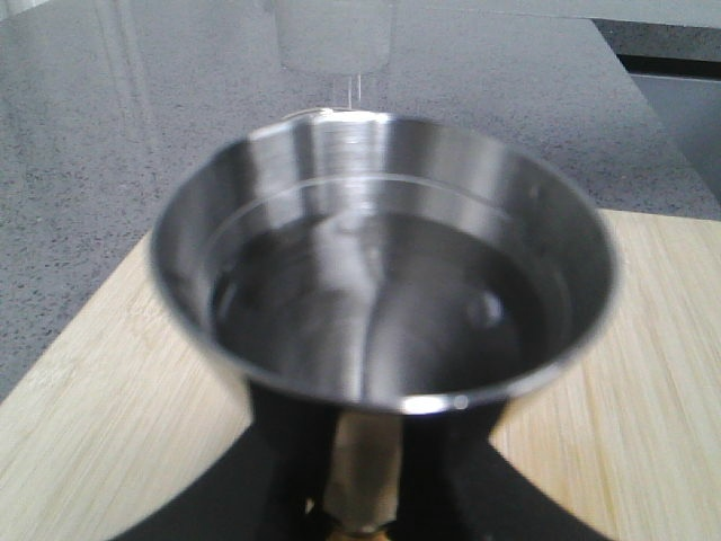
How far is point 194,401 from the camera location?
7.23 inches

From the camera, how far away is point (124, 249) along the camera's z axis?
0.276 meters

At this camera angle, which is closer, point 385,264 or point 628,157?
point 385,264

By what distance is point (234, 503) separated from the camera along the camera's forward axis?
0.208ft

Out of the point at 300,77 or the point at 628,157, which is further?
the point at 300,77

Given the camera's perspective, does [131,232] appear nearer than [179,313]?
No

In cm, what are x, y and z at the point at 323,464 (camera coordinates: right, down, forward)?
(-0.4, 2.6, 6.6)

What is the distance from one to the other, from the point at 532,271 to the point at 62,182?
12.31 inches

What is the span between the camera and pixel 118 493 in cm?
15.8

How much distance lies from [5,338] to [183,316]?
8.18 inches

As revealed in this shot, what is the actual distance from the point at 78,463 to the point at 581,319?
15.4 cm

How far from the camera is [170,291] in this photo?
0.068 meters

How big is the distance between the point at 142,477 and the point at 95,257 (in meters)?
0.141

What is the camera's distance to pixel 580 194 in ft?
0.265

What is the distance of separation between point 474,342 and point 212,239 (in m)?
0.050

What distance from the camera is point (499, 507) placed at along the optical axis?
64 mm

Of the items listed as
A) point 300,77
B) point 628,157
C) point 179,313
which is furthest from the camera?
point 300,77

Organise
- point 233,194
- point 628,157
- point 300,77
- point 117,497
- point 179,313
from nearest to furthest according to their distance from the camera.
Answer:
point 179,313
point 233,194
point 117,497
point 628,157
point 300,77

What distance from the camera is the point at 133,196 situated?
317mm

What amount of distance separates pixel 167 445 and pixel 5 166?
0.254 metres

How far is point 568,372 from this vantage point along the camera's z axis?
0.198 m

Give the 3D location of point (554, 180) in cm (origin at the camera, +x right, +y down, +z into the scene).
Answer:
(2.9, -1.0, 8.5)

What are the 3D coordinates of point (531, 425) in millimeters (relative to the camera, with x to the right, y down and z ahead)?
(55, 57, 180)
